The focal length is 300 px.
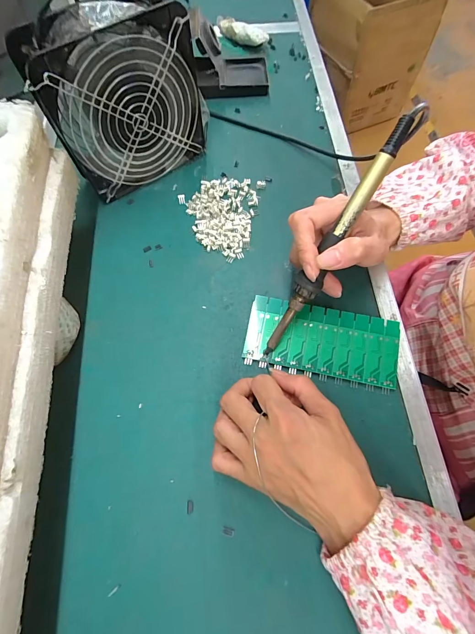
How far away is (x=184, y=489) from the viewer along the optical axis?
247mm

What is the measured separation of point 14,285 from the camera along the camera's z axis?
8.09 inches

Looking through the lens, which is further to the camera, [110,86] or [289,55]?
[289,55]

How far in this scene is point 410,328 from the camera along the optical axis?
40.1 cm

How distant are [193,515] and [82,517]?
8.9 centimetres

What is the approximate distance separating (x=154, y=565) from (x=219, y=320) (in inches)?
7.99

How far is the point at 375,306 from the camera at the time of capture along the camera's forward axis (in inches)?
11.79

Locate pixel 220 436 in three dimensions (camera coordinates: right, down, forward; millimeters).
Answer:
(-13, 91, 232)

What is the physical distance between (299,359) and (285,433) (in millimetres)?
88

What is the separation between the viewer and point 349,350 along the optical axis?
28.1 centimetres

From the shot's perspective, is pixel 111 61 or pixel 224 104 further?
pixel 224 104

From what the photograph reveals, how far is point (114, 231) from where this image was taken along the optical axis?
0.347m

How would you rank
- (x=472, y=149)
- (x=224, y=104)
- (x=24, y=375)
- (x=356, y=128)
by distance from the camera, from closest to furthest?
1. (x=24, y=375)
2. (x=472, y=149)
3. (x=224, y=104)
4. (x=356, y=128)

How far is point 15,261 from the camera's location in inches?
8.17

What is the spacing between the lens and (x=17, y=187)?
21.8cm

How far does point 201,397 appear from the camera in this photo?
0.277 m

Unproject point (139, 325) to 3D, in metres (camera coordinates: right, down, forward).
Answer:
(-0.098, 0.009, 0.303)

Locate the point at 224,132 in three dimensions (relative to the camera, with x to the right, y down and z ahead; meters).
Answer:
(-0.018, -0.250, 0.411)

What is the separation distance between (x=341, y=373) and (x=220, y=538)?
165 mm

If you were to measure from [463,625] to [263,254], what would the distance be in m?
0.303

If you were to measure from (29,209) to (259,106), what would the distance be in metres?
0.350

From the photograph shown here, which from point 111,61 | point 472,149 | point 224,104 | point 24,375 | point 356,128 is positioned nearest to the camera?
point 24,375

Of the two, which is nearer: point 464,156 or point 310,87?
point 464,156
